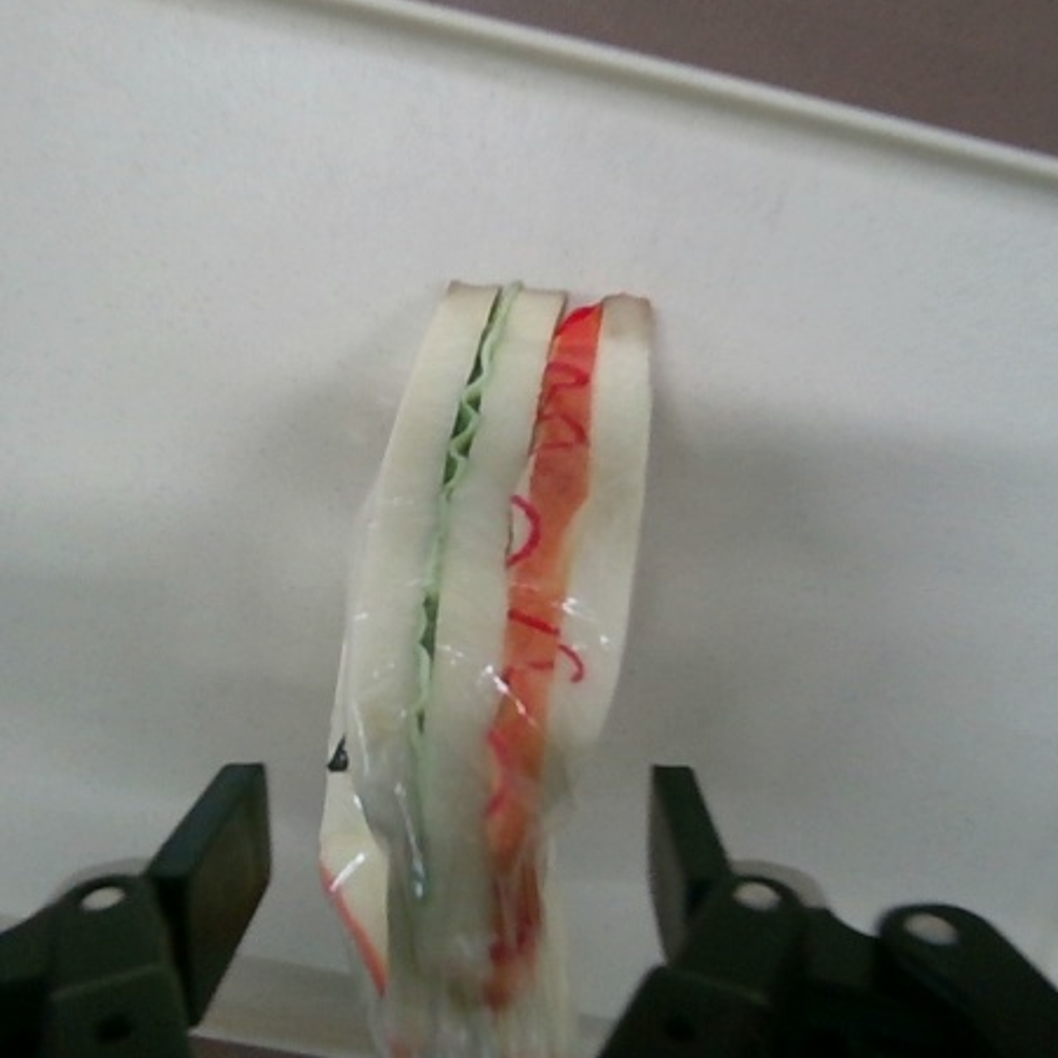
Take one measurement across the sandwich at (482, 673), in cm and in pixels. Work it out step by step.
Actual size ≈ 4.4 cm
Endpoints: (341, 654), (615, 691)
Size in pixels = √((615 − 341)² + (691 − 654)²) = 276 px
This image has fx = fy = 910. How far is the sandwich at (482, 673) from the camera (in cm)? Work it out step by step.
Depth = focal length × actual size ÷ size in pixels = 910 × 4.4 ÷ 276 = 14.5 cm
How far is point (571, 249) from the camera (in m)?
0.203
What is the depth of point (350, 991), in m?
0.260
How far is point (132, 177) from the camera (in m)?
0.198
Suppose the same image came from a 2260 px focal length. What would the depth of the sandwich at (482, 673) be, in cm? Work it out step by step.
Depth = focal length × actual size ÷ size in pixels = 2260 × 4.4 ÷ 276 = 36.0 cm
